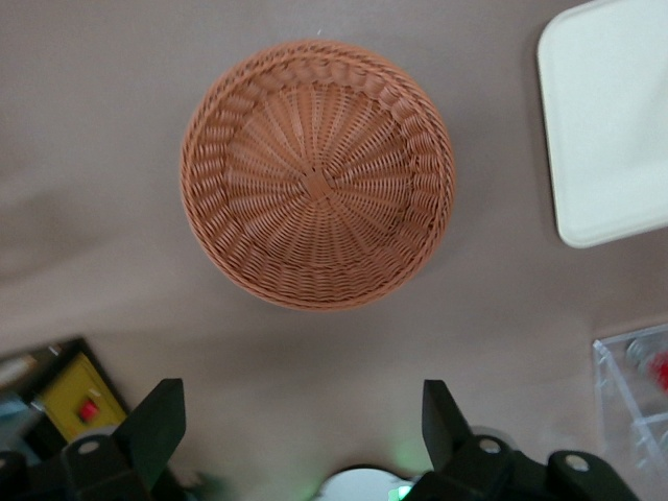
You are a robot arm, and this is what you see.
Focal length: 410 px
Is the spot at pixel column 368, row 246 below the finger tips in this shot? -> no
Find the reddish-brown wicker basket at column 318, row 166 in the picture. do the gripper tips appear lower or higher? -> lower
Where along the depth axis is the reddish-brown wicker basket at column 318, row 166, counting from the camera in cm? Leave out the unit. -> 46.1
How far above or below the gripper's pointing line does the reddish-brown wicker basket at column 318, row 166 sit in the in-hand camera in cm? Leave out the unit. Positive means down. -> -10.3
